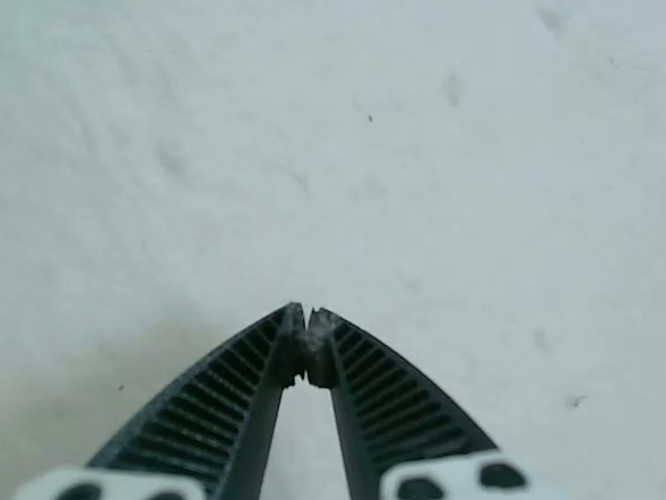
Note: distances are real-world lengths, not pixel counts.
What is the direct line distance between the point at (44, 265) and the point at (448, 139)?

approx 13 centimeters

Is the point at (334, 89) farther from the camera than the point at (44, 265), or is it the other way around?

The point at (334, 89), by depth.

From the camera's point of view, is the point at (57, 281) or the point at (448, 139) farther away?

The point at (448, 139) is deeper.

At what distance from the camera does the point at (632, 491) appear?

That's 16 centimeters.

distance from camera to the point at (365, 72)?

The point at (365, 72) sits about 17 centimeters away.

i need the depth for the point at (370, 386)

The camera is 10 centimeters from the point at (370, 386).

Please compute the straight-line distance between the point at (57, 281) and the point at (334, 89).

The distance is about 10 centimeters.

